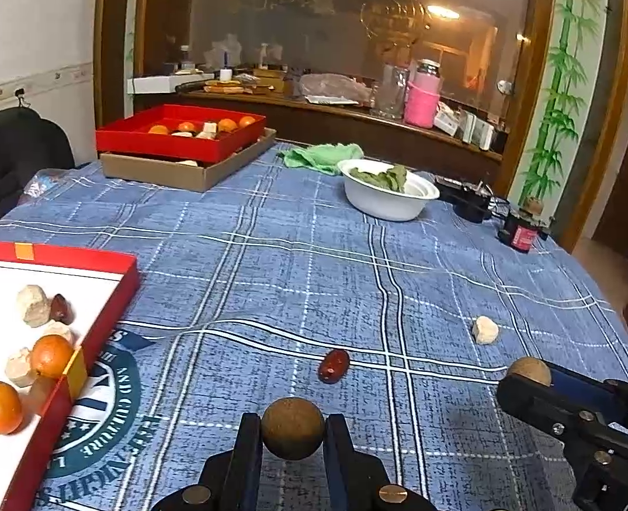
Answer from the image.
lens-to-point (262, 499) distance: 152 mm.
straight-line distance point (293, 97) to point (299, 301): 829 mm.
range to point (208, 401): 202 mm.
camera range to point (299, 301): 305 mm.
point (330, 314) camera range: 281 mm.
